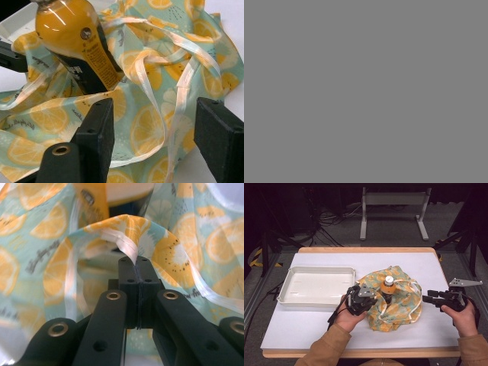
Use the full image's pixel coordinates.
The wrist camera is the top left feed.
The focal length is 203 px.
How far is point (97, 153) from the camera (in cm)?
7.2
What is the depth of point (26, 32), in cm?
52.7
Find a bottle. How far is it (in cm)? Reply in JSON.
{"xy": [74, 38], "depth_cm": 18.0}
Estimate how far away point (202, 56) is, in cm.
16.3
